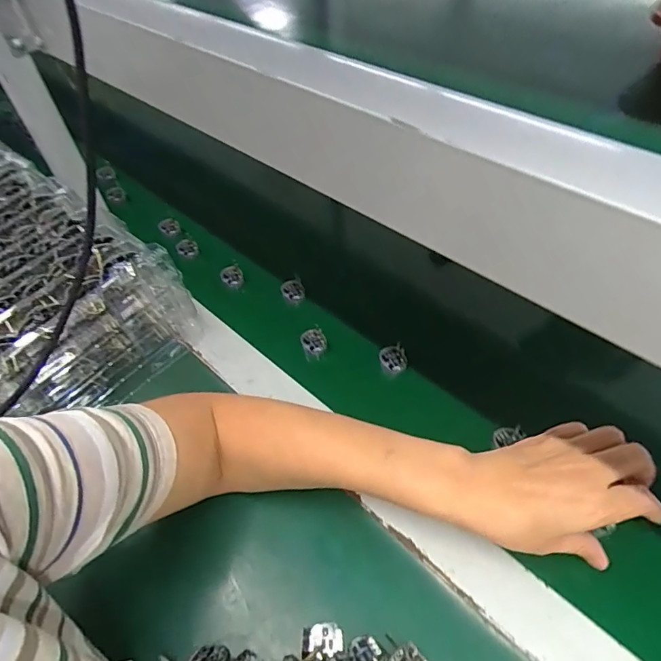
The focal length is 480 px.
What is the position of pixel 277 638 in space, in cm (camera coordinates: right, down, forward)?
(-4.0, 23.0, 36.1)

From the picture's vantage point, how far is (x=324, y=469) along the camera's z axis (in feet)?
1.20

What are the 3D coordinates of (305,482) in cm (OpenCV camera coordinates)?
(-2.0, 12.1, 38.6)

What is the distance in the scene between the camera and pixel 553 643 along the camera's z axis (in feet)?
1.11

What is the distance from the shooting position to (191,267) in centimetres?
63.3

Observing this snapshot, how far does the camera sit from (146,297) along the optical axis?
1.603ft

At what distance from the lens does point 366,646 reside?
34.0 centimetres

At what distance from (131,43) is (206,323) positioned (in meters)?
0.29

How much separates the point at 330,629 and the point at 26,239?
1.525 feet

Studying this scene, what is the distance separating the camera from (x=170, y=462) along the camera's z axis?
12.96 inches

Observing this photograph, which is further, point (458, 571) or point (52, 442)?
point (458, 571)

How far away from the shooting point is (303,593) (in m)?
0.38

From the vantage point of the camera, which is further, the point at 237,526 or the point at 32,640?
the point at 237,526

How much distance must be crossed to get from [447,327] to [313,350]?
336 mm

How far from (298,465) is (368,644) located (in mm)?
132

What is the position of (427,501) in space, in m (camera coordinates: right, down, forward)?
(0.068, 0.119, 0.339)

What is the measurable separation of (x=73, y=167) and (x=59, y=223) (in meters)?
0.08

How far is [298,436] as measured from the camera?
1.221 feet

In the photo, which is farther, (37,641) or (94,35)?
(94,35)

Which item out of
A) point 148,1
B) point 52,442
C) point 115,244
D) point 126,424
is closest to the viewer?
point 52,442

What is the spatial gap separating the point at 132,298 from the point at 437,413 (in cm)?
32.1

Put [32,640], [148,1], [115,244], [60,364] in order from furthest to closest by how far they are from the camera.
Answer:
1. [115,244]
2. [60,364]
3. [148,1]
4. [32,640]

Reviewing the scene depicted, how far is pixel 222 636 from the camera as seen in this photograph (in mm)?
360
